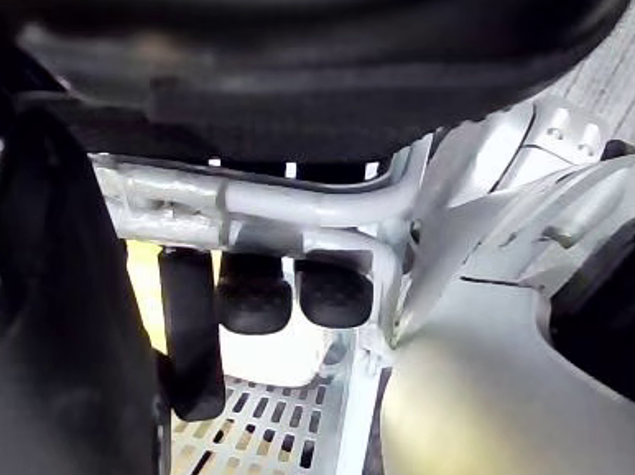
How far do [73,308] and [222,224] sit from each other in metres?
0.042

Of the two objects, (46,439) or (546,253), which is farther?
(546,253)

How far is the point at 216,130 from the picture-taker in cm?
6.1

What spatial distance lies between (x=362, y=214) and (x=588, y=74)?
1.997 feet

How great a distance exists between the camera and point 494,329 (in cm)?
10.9

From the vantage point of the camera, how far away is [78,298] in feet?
0.163

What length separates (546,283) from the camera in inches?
4.52

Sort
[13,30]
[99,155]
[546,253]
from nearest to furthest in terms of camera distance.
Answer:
[13,30], [99,155], [546,253]

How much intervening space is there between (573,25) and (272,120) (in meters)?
0.031

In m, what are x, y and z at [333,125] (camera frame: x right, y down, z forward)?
(0.002, -0.012, 0.056)

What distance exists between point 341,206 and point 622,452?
0.177ft

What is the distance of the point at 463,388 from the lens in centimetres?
10.1

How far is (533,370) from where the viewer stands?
0.093 meters

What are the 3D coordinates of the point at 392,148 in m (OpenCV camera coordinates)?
(0.010, -0.012, 0.069)

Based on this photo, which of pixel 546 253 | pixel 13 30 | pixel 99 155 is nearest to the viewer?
pixel 13 30

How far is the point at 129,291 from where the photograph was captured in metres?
0.064

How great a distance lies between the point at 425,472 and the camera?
0.098 metres

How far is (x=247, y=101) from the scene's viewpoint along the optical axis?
50 mm

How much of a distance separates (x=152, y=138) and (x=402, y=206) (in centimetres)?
4.3

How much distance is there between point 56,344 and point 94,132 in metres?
0.032

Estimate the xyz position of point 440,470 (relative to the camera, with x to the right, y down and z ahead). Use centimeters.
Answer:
(2.2, 4.3, 9.5)

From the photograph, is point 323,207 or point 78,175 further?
point 323,207
